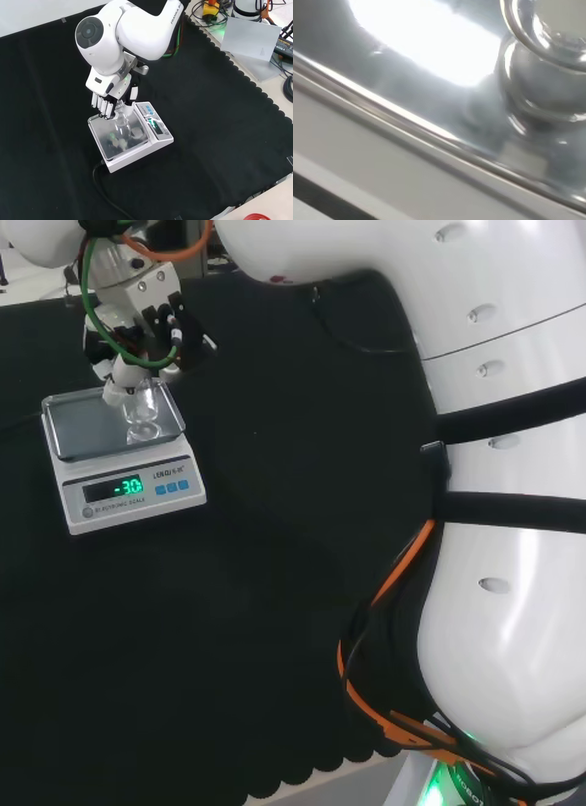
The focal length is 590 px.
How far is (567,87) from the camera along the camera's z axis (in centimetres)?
16.8

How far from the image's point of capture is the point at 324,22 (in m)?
0.182

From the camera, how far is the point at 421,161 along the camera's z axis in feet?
0.576

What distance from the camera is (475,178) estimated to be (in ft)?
0.564

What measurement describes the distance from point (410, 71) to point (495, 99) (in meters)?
0.026

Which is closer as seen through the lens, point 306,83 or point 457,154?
point 457,154

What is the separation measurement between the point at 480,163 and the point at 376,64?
43 millimetres

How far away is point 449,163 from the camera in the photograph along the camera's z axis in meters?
0.175

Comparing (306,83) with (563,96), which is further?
(306,83)

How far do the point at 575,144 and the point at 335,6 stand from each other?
0.275 ft

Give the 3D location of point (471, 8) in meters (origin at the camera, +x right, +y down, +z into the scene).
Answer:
(0.010, -0.032, 0.185)

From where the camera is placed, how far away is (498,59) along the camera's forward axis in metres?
0.175

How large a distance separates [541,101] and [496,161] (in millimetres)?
23

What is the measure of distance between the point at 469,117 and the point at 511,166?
1.9 cm

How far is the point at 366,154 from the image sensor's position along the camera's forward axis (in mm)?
178

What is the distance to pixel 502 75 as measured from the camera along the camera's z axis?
172 mm

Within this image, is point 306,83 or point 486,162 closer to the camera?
point 486,162

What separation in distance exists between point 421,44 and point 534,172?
0.171 feet

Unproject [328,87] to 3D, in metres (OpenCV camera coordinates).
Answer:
(-0.032, -0.006, 0.175)

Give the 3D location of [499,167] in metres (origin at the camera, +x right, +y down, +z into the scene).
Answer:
(0.016, 0.016, 0.159)

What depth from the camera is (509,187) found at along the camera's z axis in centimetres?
17.0
